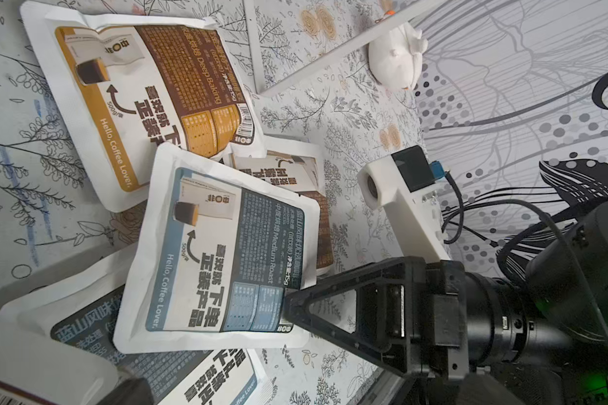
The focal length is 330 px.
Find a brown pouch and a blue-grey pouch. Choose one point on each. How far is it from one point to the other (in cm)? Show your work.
Brown pouch: pixel (151, 95), depth ≈ 17.8 cm
Blue-grey pouch: pixel (217, 258), depth ≈ 18.7 cm
Difference in the image plane ≈ 9.0 cm
Depth difference = 18.7 - 17.8 = 0.9 cm
Straight-line distance = √(difference in the image plane² + depth difference²) = √(9.0² + 0.9²) = 9.0 cm
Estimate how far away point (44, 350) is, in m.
0.116
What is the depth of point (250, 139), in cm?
23.4
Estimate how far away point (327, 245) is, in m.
0.265
